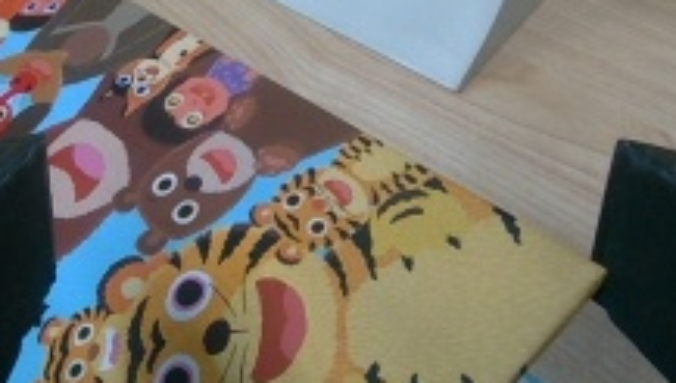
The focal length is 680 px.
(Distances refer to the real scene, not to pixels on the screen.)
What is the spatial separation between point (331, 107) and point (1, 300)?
131 mm

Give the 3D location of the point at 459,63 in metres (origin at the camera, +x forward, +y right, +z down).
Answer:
(0.200, 0.034, -0.037)

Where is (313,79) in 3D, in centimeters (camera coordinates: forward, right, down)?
(20.4, -0.8, -3.4)

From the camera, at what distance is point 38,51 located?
20.7 centimetres

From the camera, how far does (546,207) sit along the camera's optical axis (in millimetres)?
175

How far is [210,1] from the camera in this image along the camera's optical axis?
22.7 cm

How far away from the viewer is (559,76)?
0.640 feet

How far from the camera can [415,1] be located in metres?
0.215

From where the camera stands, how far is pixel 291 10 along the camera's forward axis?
0.220m

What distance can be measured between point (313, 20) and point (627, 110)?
9.5cm

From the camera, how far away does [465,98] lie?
194 millimetres

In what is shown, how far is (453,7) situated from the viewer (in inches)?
8.31

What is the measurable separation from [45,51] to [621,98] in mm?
172

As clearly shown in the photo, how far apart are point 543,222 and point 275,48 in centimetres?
9.6

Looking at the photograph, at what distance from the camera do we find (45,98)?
0.194 metres

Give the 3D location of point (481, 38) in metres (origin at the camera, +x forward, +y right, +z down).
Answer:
(0.204, 0.042, -0.045)

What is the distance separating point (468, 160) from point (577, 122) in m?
0.030
